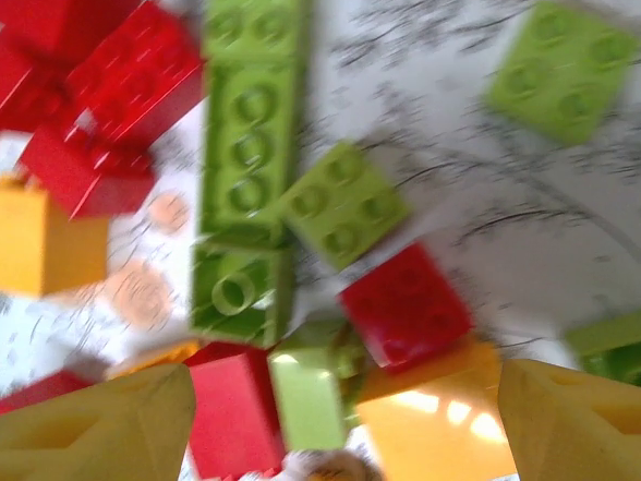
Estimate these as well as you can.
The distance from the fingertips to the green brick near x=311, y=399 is 4 centimeters.
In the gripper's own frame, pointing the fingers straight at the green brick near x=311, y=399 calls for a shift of 1 centimeter left and 3 centimeters down.
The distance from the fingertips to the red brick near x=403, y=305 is 5 centimeters.
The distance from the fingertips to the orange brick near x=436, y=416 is 4 centimeters.
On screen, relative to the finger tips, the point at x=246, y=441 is lower.
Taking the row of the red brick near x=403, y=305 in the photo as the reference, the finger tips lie below it.
